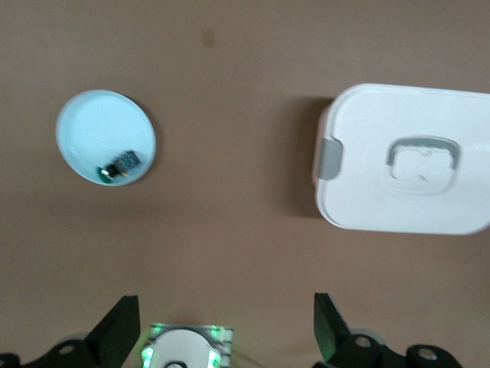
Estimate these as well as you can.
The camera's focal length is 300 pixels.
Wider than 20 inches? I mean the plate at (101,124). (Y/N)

N

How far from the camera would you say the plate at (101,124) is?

23.0 inches or so.

